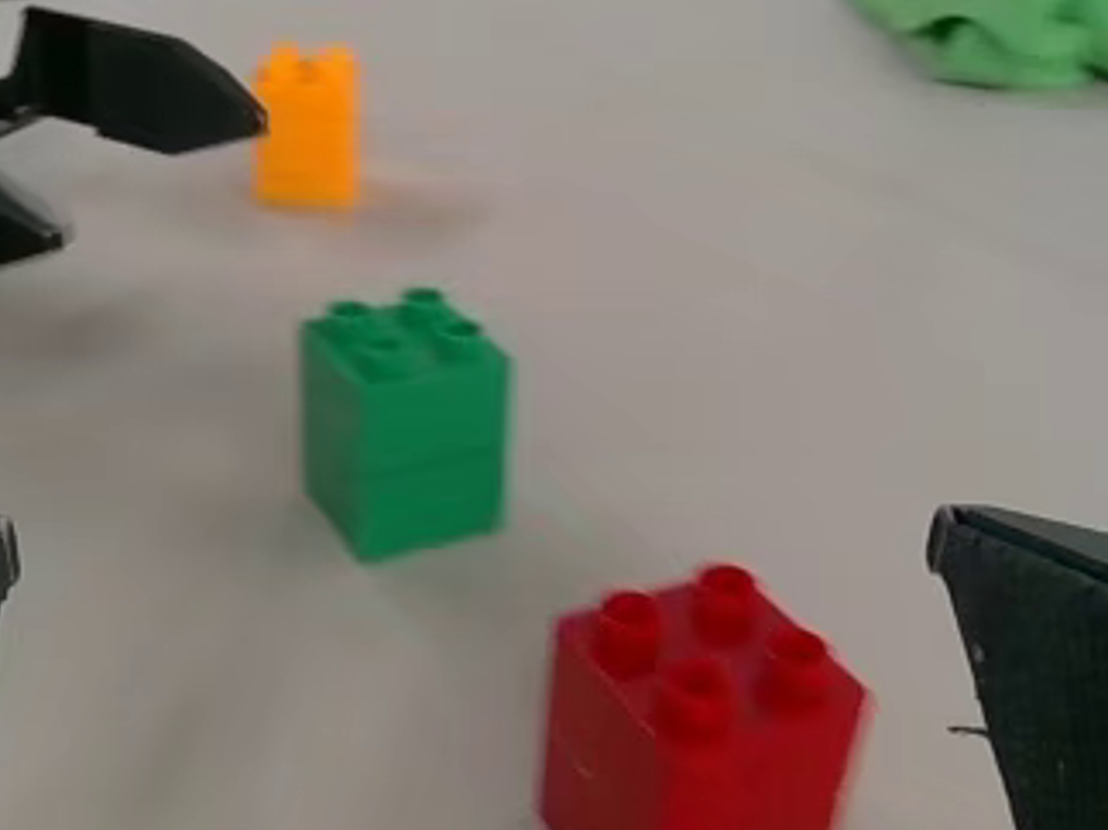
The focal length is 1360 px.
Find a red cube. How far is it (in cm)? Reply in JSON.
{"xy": [698, 752], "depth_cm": 17.0}
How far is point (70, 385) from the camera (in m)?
0.33
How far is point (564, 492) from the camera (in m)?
0.29
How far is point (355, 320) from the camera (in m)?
0.27
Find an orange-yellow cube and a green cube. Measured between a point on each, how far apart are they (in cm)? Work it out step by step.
Orange-yellow cube: pixel (303, 125), depth ≈ 41.8 cm
Green cube: pixel (406, 420), depth ≈ 25.8 cm
Gap across the image ≈ 10.4 cm
Depth gap = 41.8 - 25.8 = 16.0 cm
Distance = √(gap across the image² + depth gap²) = √(10.4² + 16.0²) = 19.1 cm
